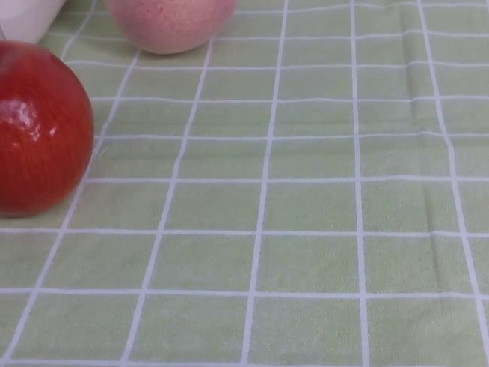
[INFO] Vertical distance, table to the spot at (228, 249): 0.0 centimetres
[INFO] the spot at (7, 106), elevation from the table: 6.4 centimetres
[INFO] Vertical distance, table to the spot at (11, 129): 5.6 centimetres
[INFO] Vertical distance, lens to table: 21.7 centimetres
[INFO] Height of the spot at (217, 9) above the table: 3.1 centimetres
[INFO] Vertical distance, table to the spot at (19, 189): 2.8 centimetres
